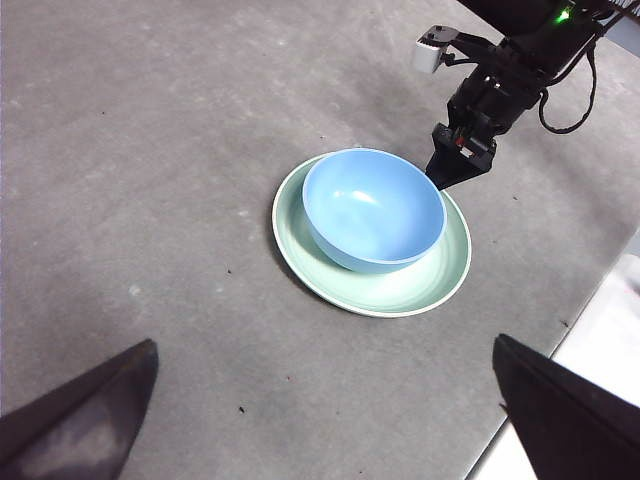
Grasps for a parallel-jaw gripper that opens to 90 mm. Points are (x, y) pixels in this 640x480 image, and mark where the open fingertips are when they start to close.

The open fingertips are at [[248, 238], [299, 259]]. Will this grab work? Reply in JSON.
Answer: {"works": false, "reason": "misses"}

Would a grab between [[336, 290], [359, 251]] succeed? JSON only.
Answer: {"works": true}

